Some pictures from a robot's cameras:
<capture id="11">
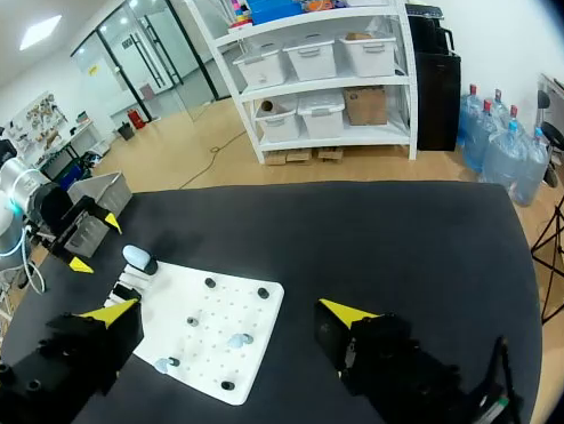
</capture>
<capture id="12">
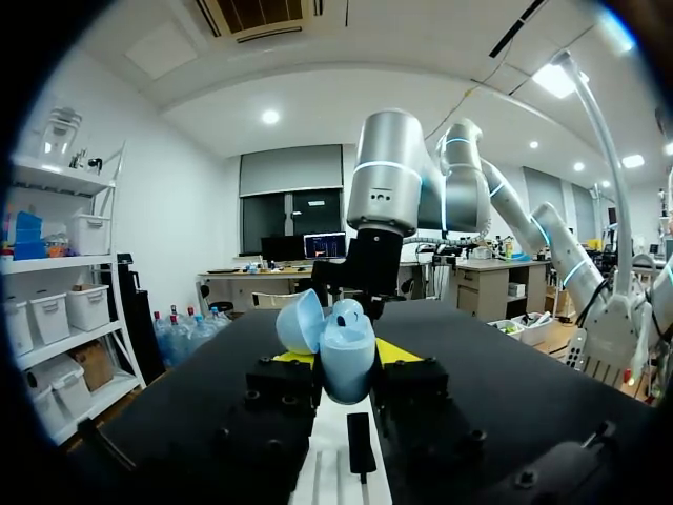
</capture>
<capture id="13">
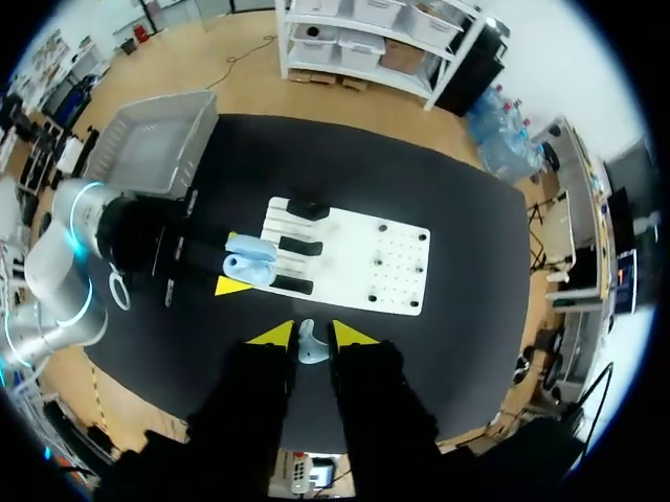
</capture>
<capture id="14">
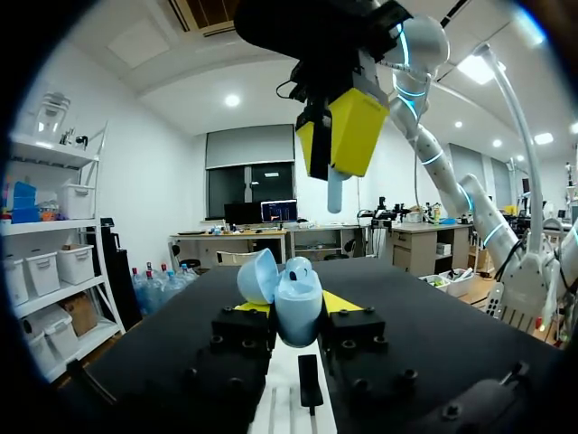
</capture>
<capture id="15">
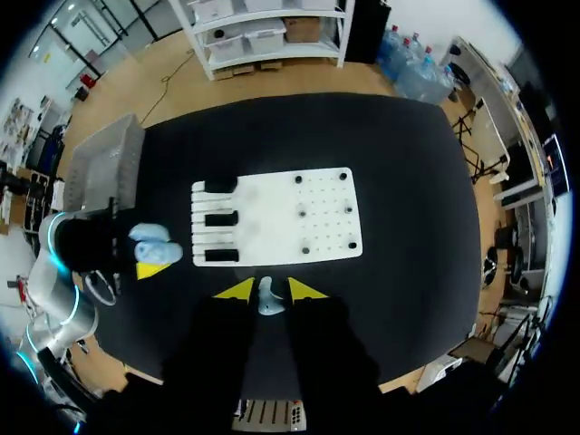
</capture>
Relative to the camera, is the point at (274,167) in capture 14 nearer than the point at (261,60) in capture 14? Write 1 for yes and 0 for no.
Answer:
0
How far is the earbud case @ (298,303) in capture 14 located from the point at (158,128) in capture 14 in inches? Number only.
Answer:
113.7
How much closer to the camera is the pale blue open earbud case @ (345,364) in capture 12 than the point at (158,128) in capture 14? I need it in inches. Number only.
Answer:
69.1
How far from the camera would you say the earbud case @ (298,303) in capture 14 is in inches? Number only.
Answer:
3.2
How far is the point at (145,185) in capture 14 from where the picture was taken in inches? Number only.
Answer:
68.5
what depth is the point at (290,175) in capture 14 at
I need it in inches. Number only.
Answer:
116.6
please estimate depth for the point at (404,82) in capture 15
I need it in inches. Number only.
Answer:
40.2
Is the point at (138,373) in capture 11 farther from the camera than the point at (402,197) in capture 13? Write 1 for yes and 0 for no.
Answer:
0
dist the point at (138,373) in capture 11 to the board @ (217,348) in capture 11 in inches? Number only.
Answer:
5.2
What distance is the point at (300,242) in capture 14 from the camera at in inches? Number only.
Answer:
108.3
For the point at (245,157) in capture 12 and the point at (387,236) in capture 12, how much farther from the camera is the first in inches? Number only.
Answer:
102.2
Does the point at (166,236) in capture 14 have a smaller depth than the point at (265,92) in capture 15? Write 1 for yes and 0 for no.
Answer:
0
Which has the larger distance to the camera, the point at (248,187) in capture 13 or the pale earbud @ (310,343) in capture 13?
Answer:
point at (248,187) in capture 13
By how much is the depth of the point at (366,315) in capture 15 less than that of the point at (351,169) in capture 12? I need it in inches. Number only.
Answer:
102.4
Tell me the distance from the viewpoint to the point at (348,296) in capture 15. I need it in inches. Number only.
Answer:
11.6
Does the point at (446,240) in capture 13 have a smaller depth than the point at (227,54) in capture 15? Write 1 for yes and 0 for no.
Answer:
1
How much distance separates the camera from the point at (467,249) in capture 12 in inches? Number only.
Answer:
76.7
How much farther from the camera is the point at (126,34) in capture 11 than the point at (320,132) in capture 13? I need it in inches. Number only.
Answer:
81.5
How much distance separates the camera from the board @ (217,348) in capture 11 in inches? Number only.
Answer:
9.8
